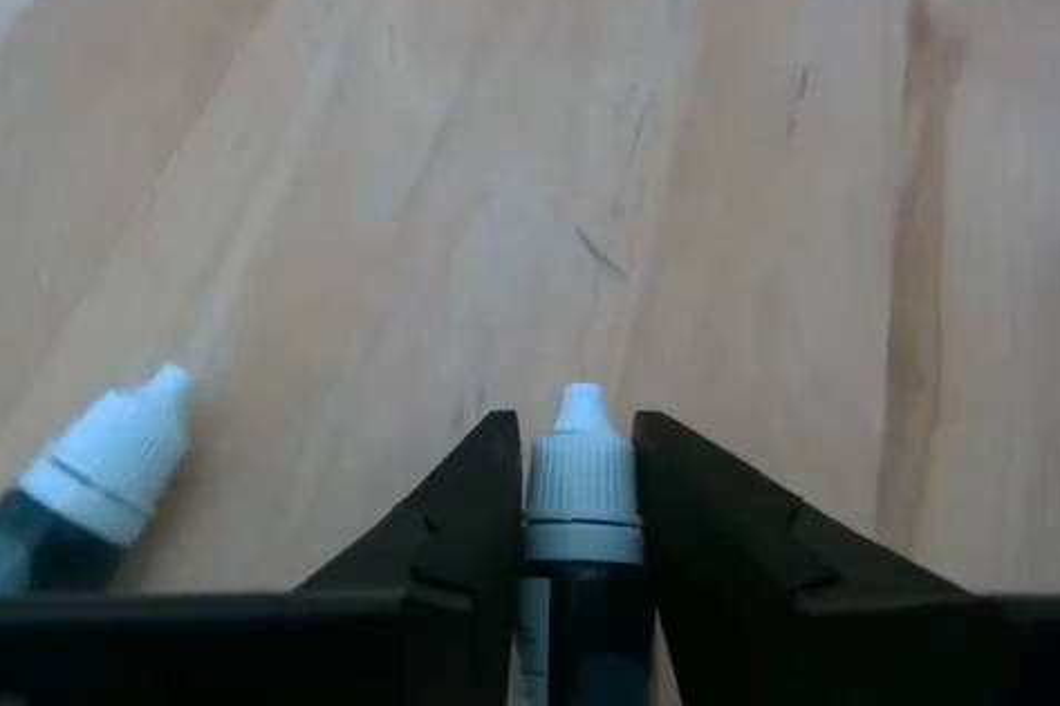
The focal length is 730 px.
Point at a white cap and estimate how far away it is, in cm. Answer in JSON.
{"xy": [99, 478], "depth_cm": 9.8}
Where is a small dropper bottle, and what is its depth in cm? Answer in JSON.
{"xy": [59, 530], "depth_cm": 9.5}
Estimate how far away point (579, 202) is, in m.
0.139
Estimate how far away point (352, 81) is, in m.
0.148
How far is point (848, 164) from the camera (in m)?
0.148
